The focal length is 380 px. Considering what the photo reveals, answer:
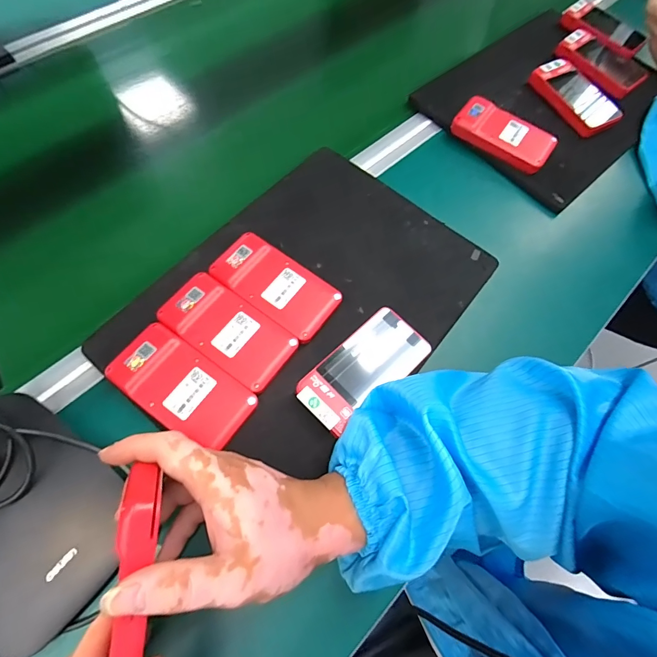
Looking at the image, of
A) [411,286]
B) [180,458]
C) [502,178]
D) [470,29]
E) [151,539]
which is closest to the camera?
[151,539]

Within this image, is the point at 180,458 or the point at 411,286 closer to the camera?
the point at 180,458

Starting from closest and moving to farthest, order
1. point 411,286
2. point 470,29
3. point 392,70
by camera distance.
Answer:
point 411,286 < point 392,70 < point 470,29

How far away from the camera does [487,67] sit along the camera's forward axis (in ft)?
1.776

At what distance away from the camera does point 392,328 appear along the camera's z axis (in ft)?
1.150

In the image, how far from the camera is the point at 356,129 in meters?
1.276

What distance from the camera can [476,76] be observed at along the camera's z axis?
532 millimetres

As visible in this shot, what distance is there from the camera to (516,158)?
0.464 metres

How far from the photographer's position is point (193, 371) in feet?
1.063

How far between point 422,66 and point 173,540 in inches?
67.93

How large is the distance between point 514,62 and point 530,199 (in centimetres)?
24.6

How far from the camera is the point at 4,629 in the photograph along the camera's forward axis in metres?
0.258

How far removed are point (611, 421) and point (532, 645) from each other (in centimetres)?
16.0

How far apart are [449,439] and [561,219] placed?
0.346 meters

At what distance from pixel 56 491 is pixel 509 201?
533mm

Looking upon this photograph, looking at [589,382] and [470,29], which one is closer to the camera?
[589,382]

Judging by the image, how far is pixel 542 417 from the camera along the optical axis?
0.898ft

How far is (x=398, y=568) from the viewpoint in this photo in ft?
0.764

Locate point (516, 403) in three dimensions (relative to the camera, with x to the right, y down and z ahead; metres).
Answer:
(0.140, 0.056, 0.285)

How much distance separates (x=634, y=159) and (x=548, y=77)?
157 mm

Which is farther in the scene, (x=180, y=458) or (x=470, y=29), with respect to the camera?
(x=470, y=29)

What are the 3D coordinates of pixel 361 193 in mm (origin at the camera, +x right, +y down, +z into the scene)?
(38, -155, 439)

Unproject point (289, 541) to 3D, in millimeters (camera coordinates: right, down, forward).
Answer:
(-23, 128, 230)
